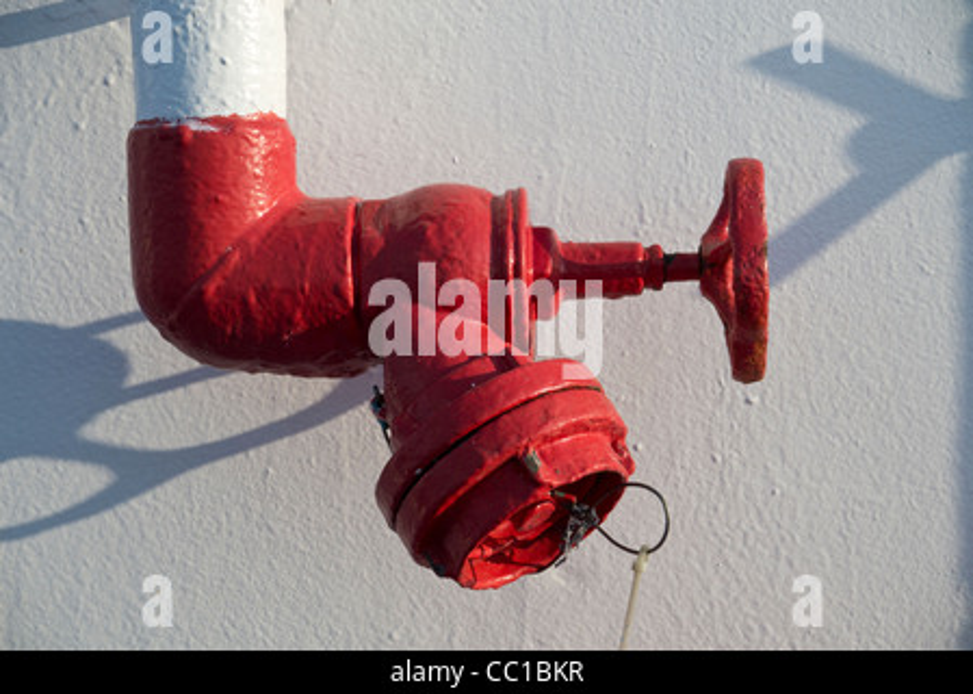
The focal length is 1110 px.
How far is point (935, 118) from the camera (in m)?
0.64
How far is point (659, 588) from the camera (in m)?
0.66
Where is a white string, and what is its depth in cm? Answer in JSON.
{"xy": [633, 595], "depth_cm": 55.5}
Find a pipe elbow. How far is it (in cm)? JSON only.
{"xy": [241, 250], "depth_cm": 53.0}
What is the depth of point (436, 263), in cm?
51.4
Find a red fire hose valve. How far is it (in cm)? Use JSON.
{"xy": [436, 397], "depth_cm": 49.7}
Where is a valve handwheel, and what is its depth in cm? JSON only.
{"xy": [740, 270], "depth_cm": 49.2}
